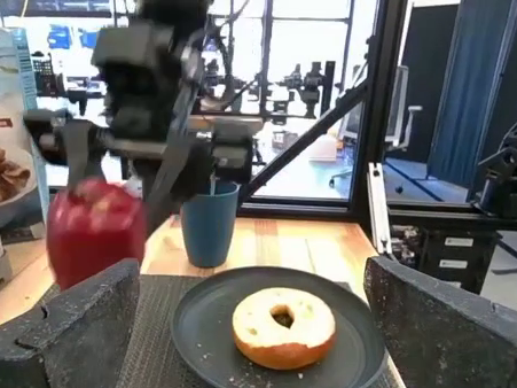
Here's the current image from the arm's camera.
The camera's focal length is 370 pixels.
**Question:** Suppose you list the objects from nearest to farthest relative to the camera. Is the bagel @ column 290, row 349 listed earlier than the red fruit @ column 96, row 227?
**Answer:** No

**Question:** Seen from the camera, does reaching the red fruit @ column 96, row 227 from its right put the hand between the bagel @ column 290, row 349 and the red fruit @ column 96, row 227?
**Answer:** Yes

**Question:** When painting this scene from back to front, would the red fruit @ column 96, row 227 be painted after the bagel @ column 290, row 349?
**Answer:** Yes

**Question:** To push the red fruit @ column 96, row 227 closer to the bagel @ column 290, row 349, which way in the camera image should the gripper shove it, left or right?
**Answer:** Right

